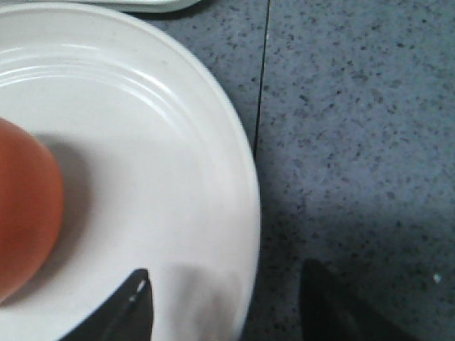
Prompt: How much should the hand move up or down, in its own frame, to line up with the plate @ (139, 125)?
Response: 37 mm up

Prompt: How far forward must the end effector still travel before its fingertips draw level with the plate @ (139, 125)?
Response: 64 mm

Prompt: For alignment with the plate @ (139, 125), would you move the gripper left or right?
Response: left

